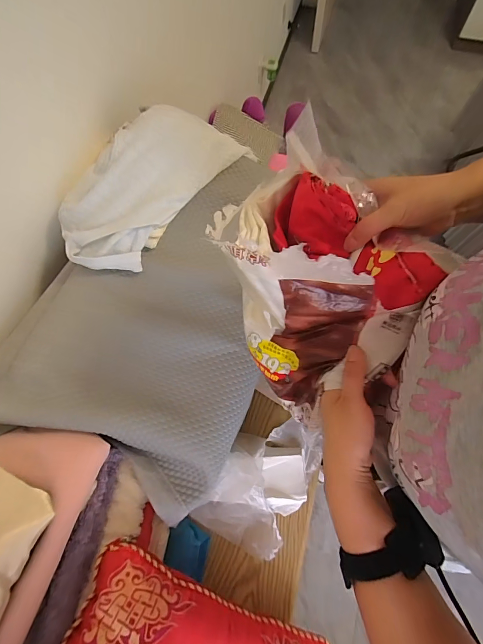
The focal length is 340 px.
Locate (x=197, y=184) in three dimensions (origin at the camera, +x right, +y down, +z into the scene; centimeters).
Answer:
(-7.8, -24.3, 61.0)

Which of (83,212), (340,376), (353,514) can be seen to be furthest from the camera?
(83,212)

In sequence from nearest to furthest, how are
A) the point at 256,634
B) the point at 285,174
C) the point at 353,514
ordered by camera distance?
the point at 353,514
the point at 285,174
the point at 256,634

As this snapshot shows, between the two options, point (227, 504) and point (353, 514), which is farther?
point (227, 504)

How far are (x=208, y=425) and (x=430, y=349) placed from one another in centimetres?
35.8

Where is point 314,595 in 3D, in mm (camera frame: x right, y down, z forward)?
(231, 862, 1087)

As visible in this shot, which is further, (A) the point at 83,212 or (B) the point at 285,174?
(A) the point at 83,212

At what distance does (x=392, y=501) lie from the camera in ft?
1.175

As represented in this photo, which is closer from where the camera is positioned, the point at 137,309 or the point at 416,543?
the point at 416,543

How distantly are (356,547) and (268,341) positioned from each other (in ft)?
0.695

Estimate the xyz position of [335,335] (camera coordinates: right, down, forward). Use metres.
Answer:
(0.095, 0.014, 0.351)

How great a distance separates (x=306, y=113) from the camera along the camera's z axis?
34.3 centimetres

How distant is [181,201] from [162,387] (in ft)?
1.024

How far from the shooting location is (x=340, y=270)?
304 millimetres

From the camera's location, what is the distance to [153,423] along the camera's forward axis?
510 millimetres

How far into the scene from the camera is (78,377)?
51.2cm

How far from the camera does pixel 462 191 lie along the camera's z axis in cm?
32.0

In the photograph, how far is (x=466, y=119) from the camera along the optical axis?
1.475 meters

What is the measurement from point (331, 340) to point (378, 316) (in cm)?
5.3

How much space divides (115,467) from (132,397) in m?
0.113

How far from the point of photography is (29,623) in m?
0.437

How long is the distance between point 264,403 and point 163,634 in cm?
39.0

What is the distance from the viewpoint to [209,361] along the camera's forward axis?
56.7 cm
